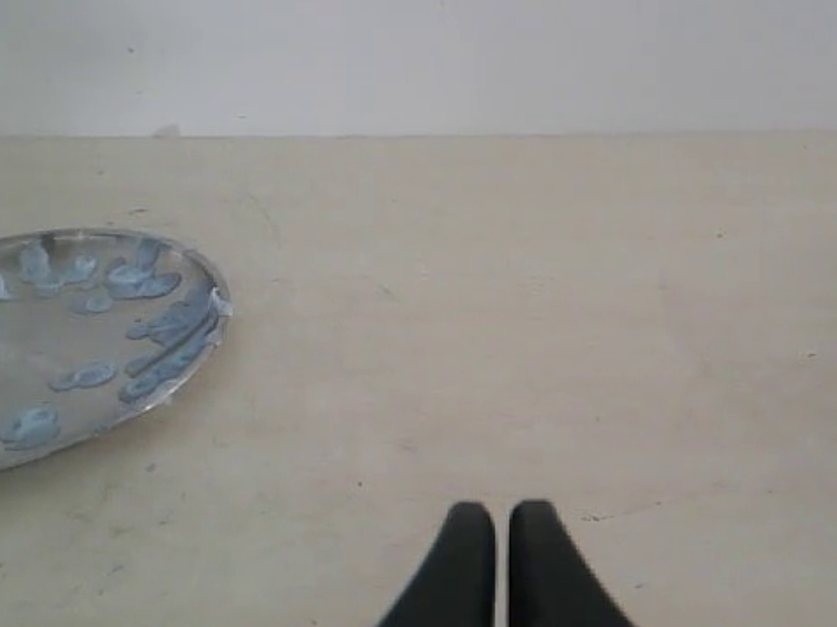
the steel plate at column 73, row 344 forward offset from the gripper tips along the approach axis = 31 centimetres.
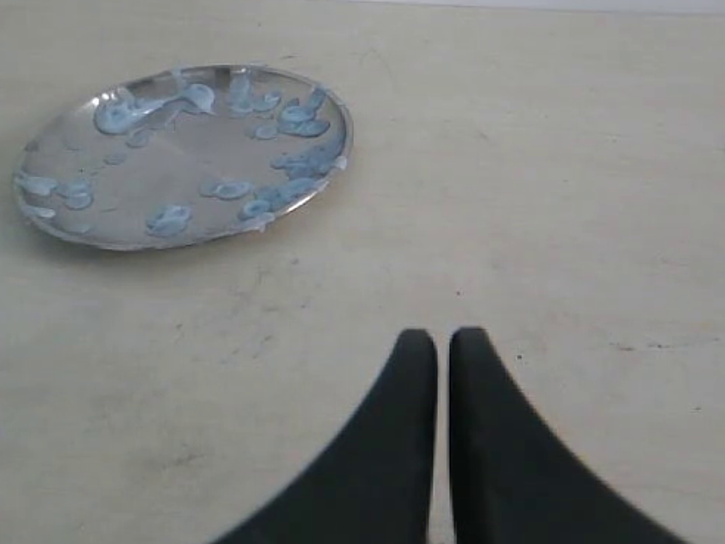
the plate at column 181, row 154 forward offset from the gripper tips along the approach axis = 35 centimetres.
